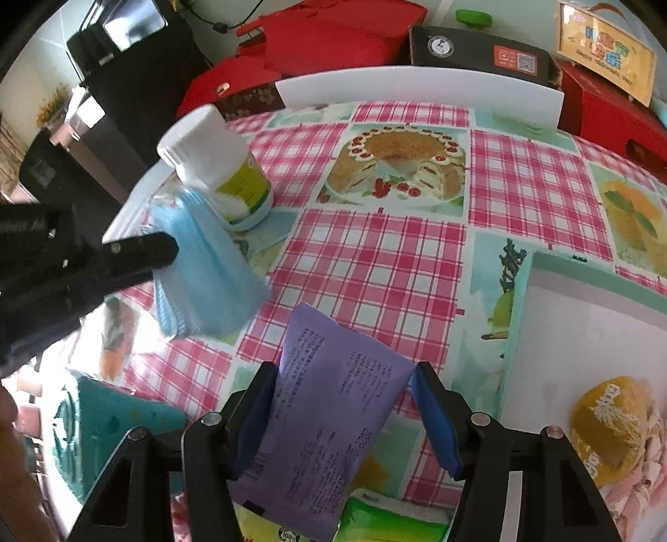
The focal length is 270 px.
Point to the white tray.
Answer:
(601, 337)

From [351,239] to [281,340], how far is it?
81 millimetres

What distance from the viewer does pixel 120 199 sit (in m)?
0.620

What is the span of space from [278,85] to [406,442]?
0.464 meters

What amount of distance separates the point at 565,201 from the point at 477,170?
7.9cm

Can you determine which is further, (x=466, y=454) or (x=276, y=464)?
(x=276, y=464)

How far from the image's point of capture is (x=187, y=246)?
0.130 metres

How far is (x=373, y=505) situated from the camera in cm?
8.0

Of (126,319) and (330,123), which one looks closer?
(126,319)

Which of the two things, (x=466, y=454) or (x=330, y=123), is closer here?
(x=466, y=454)

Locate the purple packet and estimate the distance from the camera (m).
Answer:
(334,429), 0.093 m

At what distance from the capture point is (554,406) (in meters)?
0.090

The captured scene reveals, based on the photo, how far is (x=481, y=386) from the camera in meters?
0.112

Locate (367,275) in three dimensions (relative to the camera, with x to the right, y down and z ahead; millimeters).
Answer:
(20, 3, 164)

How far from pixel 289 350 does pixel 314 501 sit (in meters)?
0.067

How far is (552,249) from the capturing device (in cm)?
13.5

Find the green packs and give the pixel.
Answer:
(382, 530)

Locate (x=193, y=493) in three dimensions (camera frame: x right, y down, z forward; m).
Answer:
(-0.034, 0.050, 0.040)

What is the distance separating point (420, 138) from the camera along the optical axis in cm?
21.7

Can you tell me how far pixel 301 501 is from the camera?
8.0 centimetres
